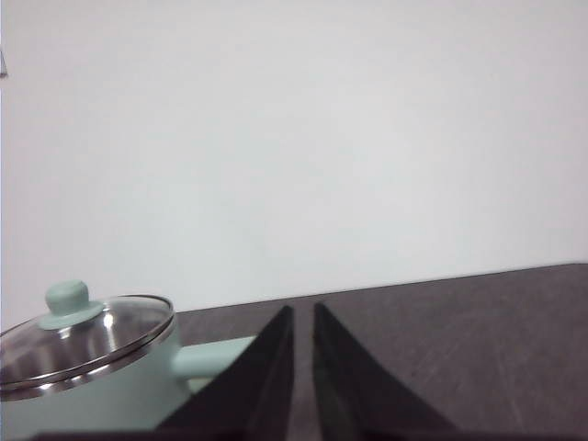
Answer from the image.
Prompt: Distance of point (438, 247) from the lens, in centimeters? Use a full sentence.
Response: Relative to the camera, point (438, 247) sits at a depth of 74.0 centimeters.

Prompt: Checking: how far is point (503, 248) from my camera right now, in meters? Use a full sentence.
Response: Point (503, 248) is at a depth of 0.734 meters.

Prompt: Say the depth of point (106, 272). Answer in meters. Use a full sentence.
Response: Seen from the camera, point (106, 272) lies at a depth of 0.786 meters.

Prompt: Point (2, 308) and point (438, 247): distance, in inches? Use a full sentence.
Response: The straight-line distance between point (2, 308) and point (438, 247) is 33.1 inches.

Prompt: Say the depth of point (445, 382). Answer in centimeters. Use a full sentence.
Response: From the viewpoint of this photo, point (445, 382) is 44.9 centimeters away.

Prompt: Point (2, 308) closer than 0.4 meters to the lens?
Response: No

